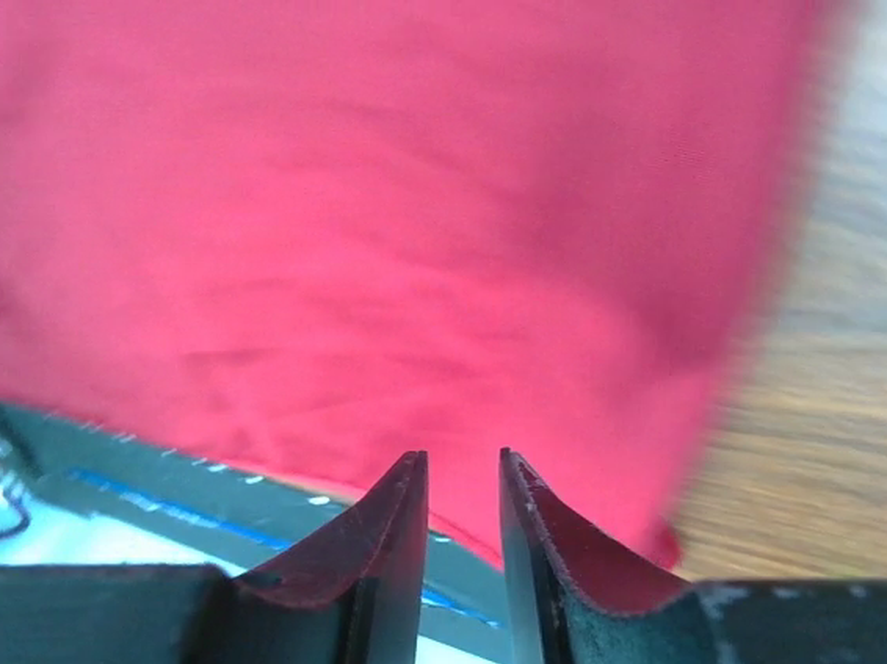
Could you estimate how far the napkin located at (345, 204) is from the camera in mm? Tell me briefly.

Roughly 199 millimetres.

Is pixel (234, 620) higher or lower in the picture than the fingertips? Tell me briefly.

In the picture, pixel (234, 620) appears lower than the fingertips.

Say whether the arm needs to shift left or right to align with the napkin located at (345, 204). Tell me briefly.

Left, that's it.

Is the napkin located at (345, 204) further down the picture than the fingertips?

No.

